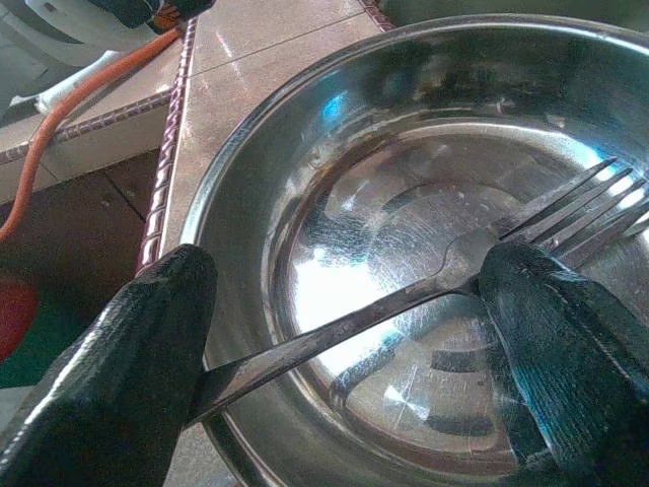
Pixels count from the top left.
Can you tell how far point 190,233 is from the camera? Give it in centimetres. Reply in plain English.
Along the camera's viewing axis, point 190,233 is 11.7 cm out.

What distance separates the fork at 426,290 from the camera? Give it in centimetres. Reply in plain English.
The z-distance from the camera to the fork at 426,290 is 10.8 cm.

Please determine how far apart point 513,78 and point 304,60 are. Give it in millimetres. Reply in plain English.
The estimated distance from point 304,60 to point 513,78 is 157 mm.

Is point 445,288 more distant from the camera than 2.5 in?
Yes.

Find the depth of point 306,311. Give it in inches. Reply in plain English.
Measured from the camera, point 306,311 is 5.2 in away.

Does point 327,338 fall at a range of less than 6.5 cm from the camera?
No.

